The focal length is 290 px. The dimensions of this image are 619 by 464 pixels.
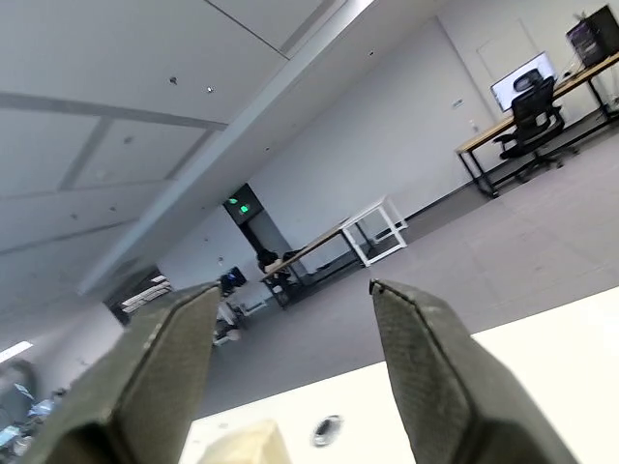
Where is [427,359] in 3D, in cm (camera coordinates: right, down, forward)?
(2.6, 2.2, 6.2)

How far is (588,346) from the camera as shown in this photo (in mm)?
281

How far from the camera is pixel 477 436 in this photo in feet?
0.158

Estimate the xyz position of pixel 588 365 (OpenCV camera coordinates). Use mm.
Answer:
(260, 101, 265)

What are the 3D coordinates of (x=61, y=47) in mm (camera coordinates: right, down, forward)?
(-1226, -1047, 1443)

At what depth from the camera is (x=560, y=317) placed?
327mm

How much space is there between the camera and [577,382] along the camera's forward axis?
259 millimetres

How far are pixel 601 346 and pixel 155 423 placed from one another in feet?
1.245

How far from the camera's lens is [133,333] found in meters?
0.065

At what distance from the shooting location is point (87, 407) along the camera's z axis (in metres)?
0.051

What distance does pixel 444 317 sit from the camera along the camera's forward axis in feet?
0.218

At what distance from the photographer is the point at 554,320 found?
1.082 ft

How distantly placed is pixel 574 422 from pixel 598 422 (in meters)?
0.016

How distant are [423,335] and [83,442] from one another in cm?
6.7

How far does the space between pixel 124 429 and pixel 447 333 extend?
0.065 m

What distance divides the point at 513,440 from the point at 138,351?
2.69 inches

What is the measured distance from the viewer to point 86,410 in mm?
50
